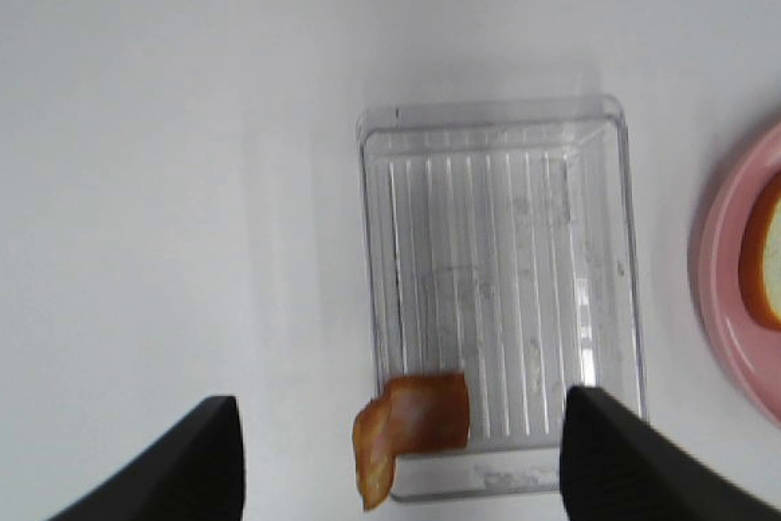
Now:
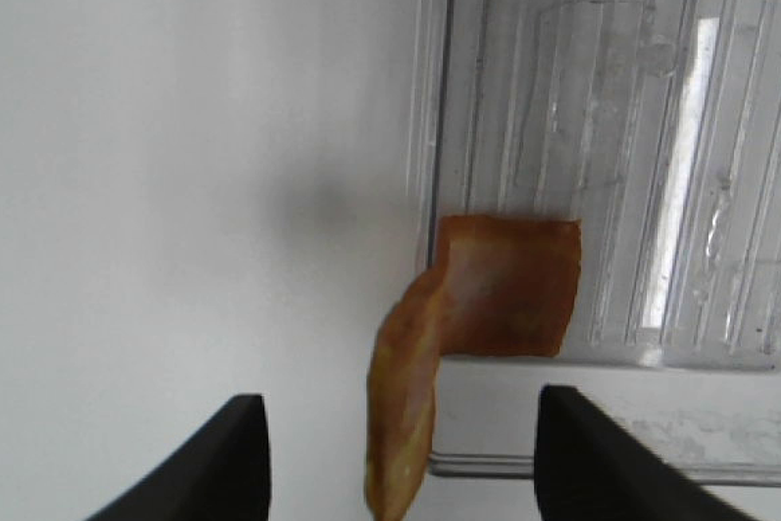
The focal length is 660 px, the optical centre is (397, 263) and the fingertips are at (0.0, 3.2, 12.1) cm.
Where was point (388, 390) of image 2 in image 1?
[361, 444]
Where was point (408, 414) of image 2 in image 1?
[373, 457]
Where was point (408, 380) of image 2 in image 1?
[372, 442]
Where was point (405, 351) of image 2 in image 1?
[368, 428]
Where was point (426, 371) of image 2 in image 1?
[382, 442]
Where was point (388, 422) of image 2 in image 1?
[364, 459]
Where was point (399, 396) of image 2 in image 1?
[367, 447]
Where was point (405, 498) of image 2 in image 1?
[378, 498]
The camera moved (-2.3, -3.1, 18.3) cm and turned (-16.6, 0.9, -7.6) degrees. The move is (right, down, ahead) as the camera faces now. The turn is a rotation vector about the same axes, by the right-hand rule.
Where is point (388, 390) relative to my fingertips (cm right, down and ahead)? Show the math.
In image 1: (361, 444)
Lens distortion: small
Without the rotation = (361, 444) rotated by (16.6, -0.9, 7.6) degrees = (342, 242)
Parallax in y = 242 − 390 = -148 px
Pixels from centre = 242 − 263 = -21 px
Depth = (focal length × move down − pixels from centre × move ahead) ÷ parallax = (660 × (-3.1) − (-21) × 18.3) ÷ (-148) = (-2046 − (-384.3)) ÷ (-148) = -1661.7 ÷ (-148) = 11.2 cm
Right of the camera = (x − centre x) × depth ÷ focal length = (388 − 397) × 11.2 ÷ 660 = -0.2 cm
Down from the camera = (y − centre y) × depth ÷ focal length = (390 − 263) × 11.2 ÷ 660 = 2.2 cm
From the fingertips = (right, down, depth) − fingertips = (-0.2, 2.2, 11.2) − (0.0, 3.2, 12.1) = (-0.2, -1.0, -0.9) cm
Is that point where the fingertips would close? maybe
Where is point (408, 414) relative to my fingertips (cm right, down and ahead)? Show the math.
In image 1: (373, 457)
Lens distortion: small
Without the rotation = (373, 457) rotated by (16.6, -0.9, 7.6) degrees = (352, 256)
Parallax in y = 256 − 414 = -158 px
Pixels from centre = 256 − 263 = -7 px
Depth = (focal length × move down − pixels from centre × move ahead) ÷ parallax = (660 × (-3.1) − (-7) × 18.3) ÷ (-158) = (-2046 − (-128.1)) ÷ (-158) = -1917.9 ÷ (-158) = 12.1 cm
Right of the camera = (x − centre x) × depth ÷ focal length = (408 − 397) × 12.1 ÷ 660 = 0.2 cm
Down from the camera = (y − centre y) × depth ÷ focal length = (414 − 263) × 12.1 ÷ 660 = 2.8 cm
From the fingertips = (right, down, depth) − fingertips = (0.2, 2.8, 12.1) − (0.0, 3.2, 12.1) = (0.2, -0.4, 0.0) cm
Is that point where the fingertips would close? yes
